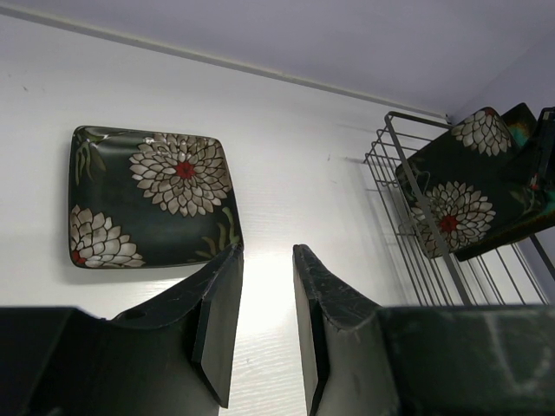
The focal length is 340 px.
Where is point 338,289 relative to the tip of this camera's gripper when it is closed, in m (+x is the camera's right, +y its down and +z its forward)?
(0.022, 0.005, -0.058)

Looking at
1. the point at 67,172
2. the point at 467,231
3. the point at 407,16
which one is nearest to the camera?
the point at 67,172

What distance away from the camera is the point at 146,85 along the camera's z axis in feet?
1.70

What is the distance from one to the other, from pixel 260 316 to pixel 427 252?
30.5 cm

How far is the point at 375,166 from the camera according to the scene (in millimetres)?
669

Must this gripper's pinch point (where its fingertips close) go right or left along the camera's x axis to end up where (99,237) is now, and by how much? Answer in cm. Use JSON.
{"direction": "left", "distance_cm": 18.4}

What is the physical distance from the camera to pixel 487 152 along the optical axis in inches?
19.17

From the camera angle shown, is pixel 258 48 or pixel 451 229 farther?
pixel 258 48

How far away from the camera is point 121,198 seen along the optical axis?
0.39 meters

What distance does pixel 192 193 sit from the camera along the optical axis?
437mm

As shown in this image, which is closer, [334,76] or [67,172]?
[67,172]

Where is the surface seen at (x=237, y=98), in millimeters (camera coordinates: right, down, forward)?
(-75, -201, 593)

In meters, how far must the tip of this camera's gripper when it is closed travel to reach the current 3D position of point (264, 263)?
0.30

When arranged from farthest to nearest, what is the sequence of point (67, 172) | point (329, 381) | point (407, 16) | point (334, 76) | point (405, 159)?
point (334, 76) → point (407, 16) → point (405, 159) → point (67, 172) → point (329, 381)

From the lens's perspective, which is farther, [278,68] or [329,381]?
[278,68]

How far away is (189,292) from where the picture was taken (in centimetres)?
9.0

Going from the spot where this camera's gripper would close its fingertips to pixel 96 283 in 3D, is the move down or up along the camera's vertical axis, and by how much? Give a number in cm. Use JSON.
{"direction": "down", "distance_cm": 5.7}

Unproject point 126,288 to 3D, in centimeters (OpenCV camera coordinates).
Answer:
(-16.4, 8.0, 35.9)

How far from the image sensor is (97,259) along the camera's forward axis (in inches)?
13.38

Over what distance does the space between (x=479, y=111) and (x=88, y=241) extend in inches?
21.58

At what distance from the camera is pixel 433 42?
0.72 meters

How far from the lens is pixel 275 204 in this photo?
508 mm

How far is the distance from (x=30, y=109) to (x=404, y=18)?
65.2 cm

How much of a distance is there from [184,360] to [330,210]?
50.5 centimetres

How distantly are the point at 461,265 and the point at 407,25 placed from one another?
48.3cm

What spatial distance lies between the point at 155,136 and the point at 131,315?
0.41m

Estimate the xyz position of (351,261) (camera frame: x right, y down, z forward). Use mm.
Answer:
(109, 74, 518)
